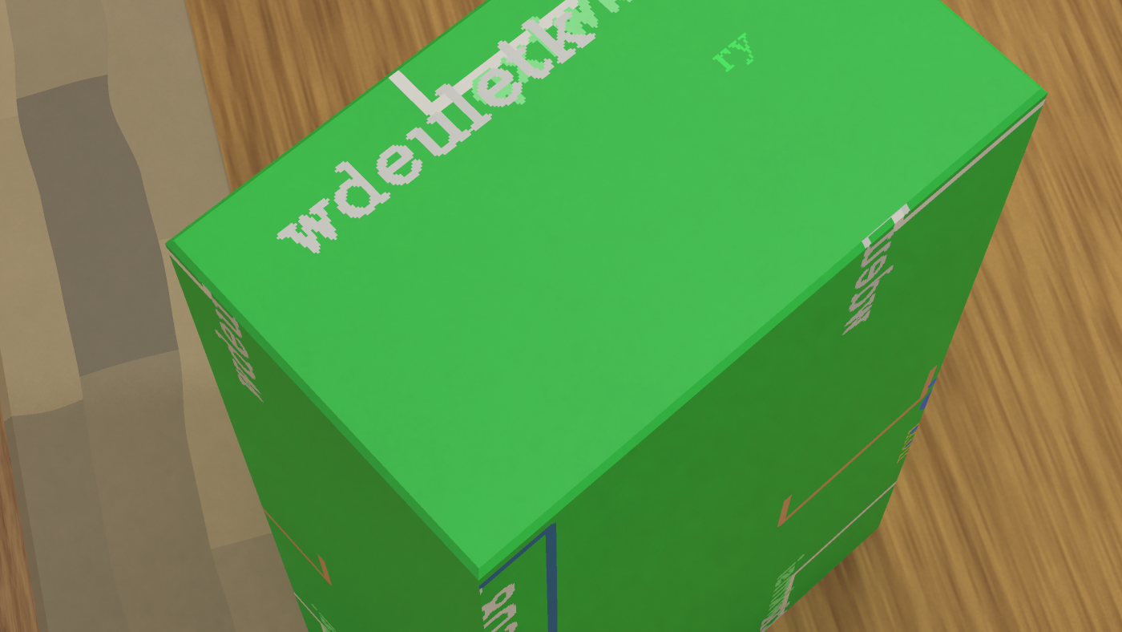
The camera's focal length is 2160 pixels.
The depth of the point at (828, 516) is 36.3 centimeters.
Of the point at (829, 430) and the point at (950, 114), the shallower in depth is the point at (950, 114).
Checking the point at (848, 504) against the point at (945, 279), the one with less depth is the point at (945, 279).
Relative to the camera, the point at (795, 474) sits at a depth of 31.9 centimeters.
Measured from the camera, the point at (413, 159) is 26.0 centimeters away.
